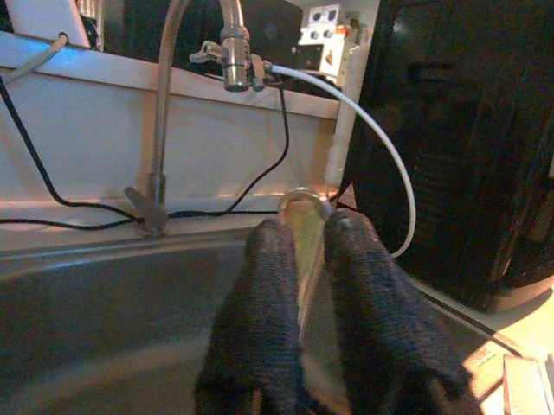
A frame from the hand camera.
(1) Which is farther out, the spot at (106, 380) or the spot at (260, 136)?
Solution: the spot at (260, 136)
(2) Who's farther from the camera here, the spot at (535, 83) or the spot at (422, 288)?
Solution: the spot at (422, 288)
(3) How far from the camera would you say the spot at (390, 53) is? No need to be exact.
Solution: 50 cm
